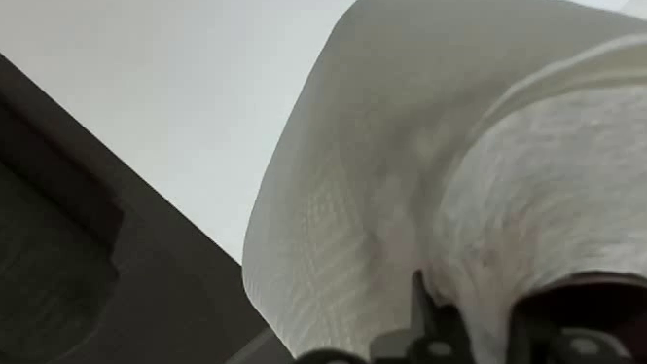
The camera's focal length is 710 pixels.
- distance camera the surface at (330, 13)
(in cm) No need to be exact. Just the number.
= 65
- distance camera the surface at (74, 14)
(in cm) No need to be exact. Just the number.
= 63
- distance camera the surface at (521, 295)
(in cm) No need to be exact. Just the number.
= 15
